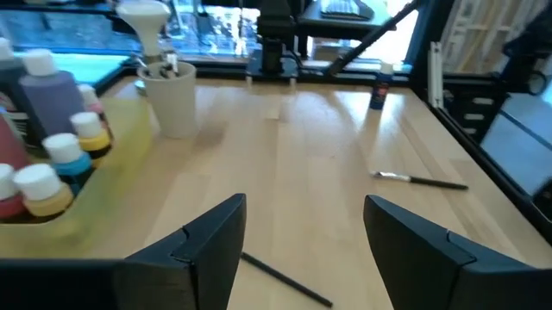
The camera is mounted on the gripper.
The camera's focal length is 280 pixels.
**Splitting the photo into two halves along a vertical line through the gripper, is the cup missing from the left or right part?
A. right B. left**
A.

**Taking leftward in the camera view as positive, is the sideways position of the blue paint bottle near (72, 162) minus that of the gripper negative or positive?
A. positive B. negative**
A.

**Which sits closer to the frame's left border: the blue paint bottle near (72, 162) or the cup?
A. the blue paint bottle B. the cup**
A.

**If the camera swivels sideways, in which direction, left or right, does the yellow tray near (58, 238) get centred before it is lost?
A. left B. right**
A.

